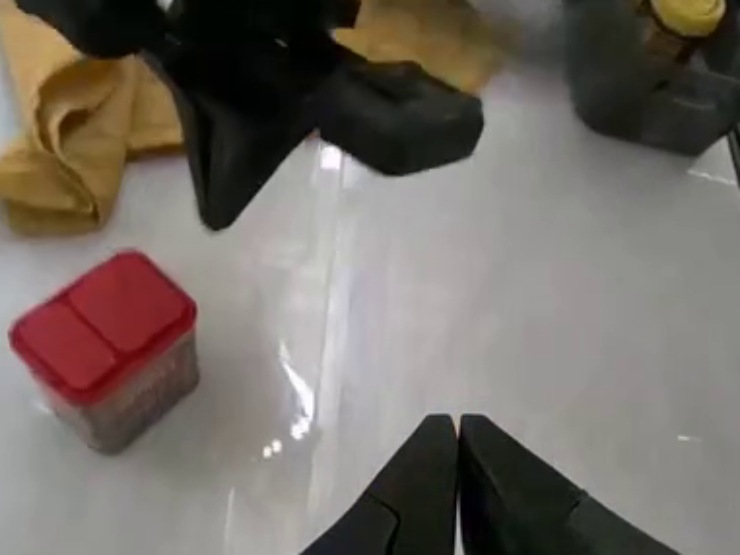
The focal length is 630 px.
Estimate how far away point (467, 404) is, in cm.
37.4
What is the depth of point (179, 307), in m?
0.272
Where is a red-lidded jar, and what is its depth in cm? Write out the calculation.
Location: (101, 342)
Edge pixels: (49, 398), (192, 302)
Span in pixels = sqrt((192 - 49)^2 + (398 - 302)^2) = 172 px
Actual span: about 6.8 cm
Depth = focal length * actual span / span in pixels = 630 * 6.8 / 172 = 24.9 cm
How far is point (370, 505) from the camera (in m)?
0.071
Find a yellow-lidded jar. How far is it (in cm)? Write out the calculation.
Location: (676, 24)
Edge pixels: (649, 22), (719, 22)
Span in pixels = 719 - 649 = 70 px
Actual span: about 4.6 cm
Depth = focal length * actual span / span in pixels = 630 * 4.6 / 70 = 41.4 cm
